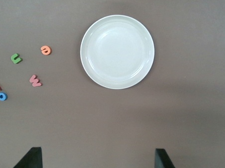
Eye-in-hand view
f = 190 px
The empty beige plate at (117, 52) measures 20.0 centimetres across.
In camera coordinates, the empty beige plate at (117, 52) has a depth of 53.4 centimetres.
